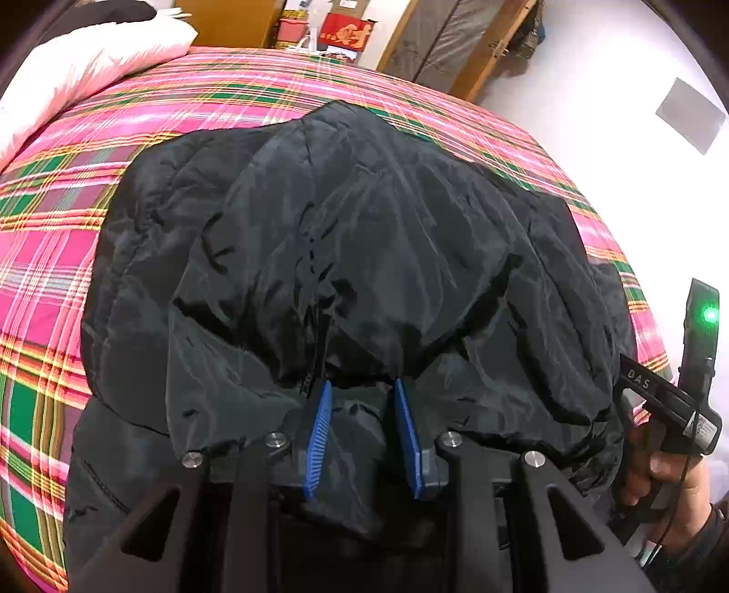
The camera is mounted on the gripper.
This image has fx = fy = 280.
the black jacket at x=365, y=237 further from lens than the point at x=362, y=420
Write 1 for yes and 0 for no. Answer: 1
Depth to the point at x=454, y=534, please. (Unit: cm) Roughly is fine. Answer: 4 cm
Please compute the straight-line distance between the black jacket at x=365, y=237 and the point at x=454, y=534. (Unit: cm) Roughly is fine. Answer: 12 cm
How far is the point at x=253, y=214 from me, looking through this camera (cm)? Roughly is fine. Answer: 11 cm
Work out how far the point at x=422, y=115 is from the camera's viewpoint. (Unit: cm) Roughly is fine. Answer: 52 cm
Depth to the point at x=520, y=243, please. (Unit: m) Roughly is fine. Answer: 0.14 m
